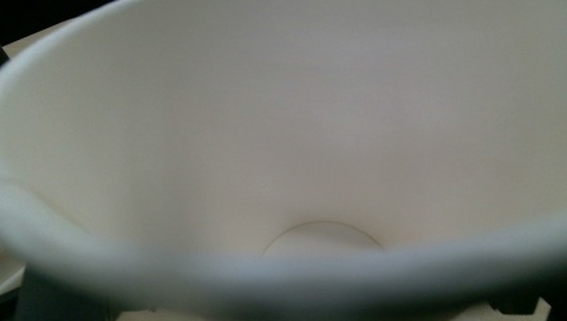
Question: What is the depth value of pixel (241, 117)? Measure in cm.
Answer: It's roughly 10 cm from the lens.

Question: More than 5.4 cm between the camera and pixel (262, 133)?
Answer: yes

Question: what is distance between pixel (262, 133) and pixel (241, 117)
Measure in cm.
Answer: approx 1 cm

